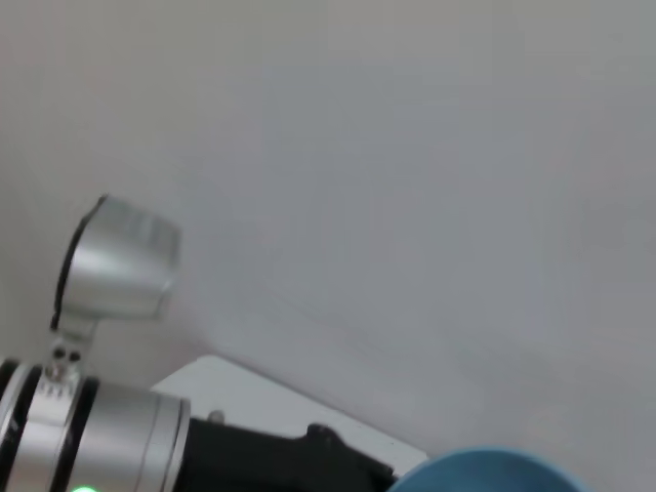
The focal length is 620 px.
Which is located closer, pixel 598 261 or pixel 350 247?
pixel 598 261

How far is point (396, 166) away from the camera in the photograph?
446mm

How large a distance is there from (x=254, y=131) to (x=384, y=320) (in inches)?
7.82

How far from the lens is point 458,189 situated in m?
0.42

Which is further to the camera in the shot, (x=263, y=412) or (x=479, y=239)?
(x=263, y=412)

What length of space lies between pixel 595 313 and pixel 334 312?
0.25 m

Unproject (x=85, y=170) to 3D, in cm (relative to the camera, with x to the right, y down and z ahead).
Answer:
(-32.0, -9.9, 80.3)

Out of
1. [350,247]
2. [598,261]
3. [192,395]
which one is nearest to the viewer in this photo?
[598,261]

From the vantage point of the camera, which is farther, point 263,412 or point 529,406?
point 263,412

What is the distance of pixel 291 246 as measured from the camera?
1.905 feet

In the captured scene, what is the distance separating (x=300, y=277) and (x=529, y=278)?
243 mm

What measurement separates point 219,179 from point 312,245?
125mm

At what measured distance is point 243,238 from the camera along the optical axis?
0.63 meters

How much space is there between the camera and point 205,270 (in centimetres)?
72.0

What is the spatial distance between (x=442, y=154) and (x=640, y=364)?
0.18m

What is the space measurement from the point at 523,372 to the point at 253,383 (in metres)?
0.38

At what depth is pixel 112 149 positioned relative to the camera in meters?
0.74

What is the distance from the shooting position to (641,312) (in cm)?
37.2

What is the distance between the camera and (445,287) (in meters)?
0.47

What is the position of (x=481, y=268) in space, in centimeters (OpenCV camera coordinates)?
(10.2, 1.4, 43.6)

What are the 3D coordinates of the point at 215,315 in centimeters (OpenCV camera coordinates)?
(-14.6, 8.3, 75.9)

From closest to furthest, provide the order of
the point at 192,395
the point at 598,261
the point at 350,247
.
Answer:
the point at 598,261
the point at 350,247
the point at 192,395

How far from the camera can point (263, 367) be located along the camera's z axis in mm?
739
